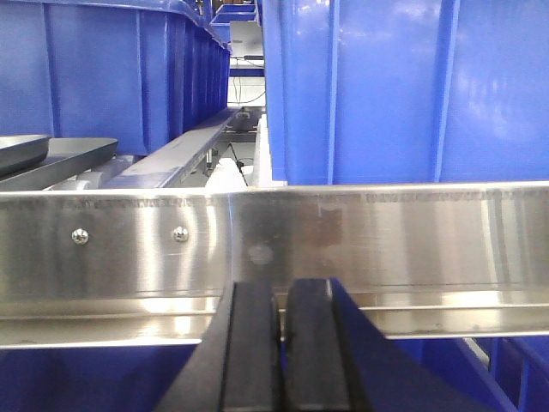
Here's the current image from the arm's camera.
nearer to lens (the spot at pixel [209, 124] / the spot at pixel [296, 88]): The spot at pixel [296, 88]
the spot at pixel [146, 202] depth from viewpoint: 236 mm
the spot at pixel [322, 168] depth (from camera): 255 mm
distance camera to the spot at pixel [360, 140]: 250 mm
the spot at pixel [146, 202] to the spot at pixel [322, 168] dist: 104 mm
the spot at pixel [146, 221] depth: 239 mm
